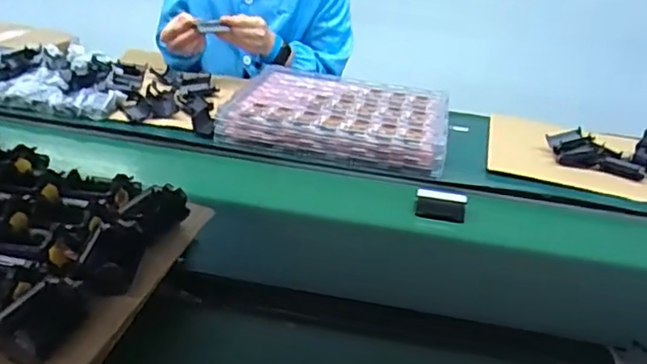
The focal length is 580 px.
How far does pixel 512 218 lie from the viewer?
803mm

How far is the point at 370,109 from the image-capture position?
1029 millimetres

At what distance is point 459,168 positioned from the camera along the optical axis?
0.953 metres

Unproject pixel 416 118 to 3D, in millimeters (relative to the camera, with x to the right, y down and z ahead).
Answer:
(159, -108, 998)

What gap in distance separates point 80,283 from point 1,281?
6.2 cm

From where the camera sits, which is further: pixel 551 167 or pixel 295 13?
pixel 295 13

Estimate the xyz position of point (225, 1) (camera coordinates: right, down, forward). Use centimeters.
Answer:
(-22.5, -41.5, 133.7)

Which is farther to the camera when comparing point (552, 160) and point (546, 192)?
point (552, 160)

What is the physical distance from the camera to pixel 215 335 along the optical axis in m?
0.687

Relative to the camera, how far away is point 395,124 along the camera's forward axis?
0.971 meters

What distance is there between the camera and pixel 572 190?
0.921 meters

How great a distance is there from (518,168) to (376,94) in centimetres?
29.7

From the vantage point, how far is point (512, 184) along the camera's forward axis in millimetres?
925

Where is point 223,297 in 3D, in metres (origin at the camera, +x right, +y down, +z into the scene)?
(-0.120, 0.139, 0.702)

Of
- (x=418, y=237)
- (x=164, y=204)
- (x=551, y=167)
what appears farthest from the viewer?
(x=551, y=167)

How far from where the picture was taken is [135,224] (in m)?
0.570

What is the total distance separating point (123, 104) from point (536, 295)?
28.56 inches

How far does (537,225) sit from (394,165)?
0.225 meters

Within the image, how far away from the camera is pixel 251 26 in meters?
1.130

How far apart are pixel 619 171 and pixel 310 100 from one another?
539mm

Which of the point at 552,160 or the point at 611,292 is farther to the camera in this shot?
the point at 552,160

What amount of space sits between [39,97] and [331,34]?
0.645 meters

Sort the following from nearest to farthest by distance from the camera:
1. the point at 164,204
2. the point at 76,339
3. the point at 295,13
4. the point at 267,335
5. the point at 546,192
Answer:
1. the point at 76,339
2. the point at 164,204
3. the point at 267,335
4. the point at 546,192
5. the point at 295,13
